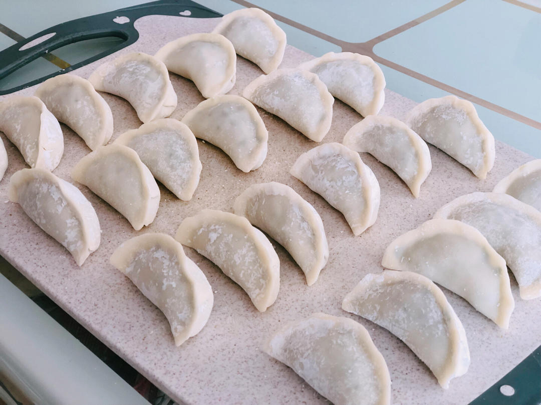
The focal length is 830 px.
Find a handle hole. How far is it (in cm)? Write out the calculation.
Position in the image: (36, 41)
Edge pixels: (19, 49), (55, 32)
Span in pixels = √((55 − 19)² + (49 − 32)²) = 40 px
Physical span ≈ 3.5 cm
Depth = focal length × physical span ÷ span in pixels = 830 × 3.5 ÷ 40 = 72.6 cm
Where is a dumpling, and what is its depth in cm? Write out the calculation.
Position in the image: (456, 264)
Edge pixels: (403, 234), (513, 300)
Span in pixels = √((513 − 403)² + (300 − 234)²) = 128 px
Physical span ≈ 8.3 cm
Depth = focal length × physical span ÷ span in pixels = 830 × 8.3 ÷ 128 = 53.8 cm
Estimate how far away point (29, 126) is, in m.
0.602
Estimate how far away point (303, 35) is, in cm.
79.3
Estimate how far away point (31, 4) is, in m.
0.812
